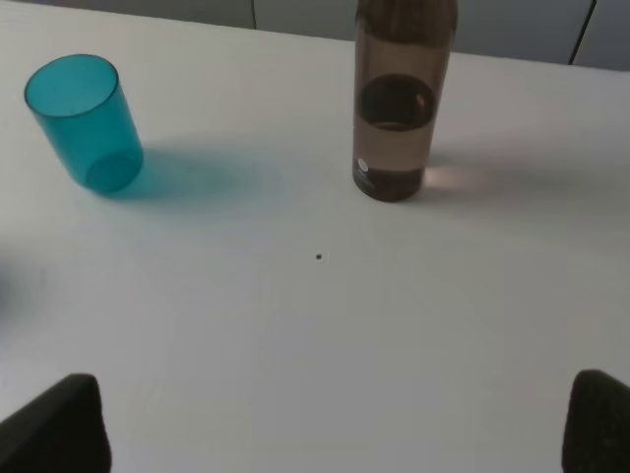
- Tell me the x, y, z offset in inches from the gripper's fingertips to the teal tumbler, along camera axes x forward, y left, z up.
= 14.4, 7.8, 5.6
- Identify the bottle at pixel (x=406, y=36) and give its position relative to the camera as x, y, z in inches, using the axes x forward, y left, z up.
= 14.2, -2.1, 4.7
